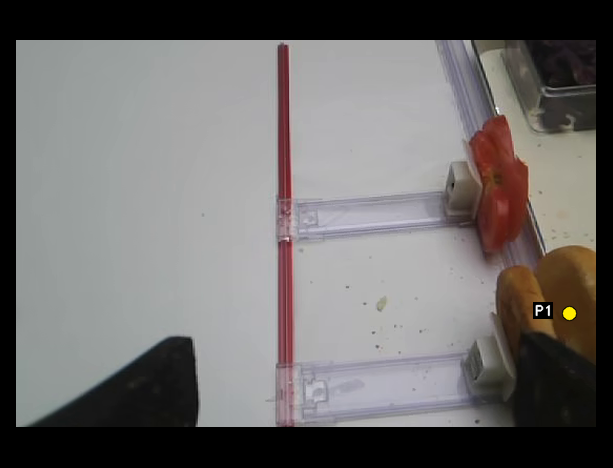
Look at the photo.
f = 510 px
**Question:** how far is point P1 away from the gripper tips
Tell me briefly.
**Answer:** Straight-line range from the fingertips to point P1: 19.8 centimeters.

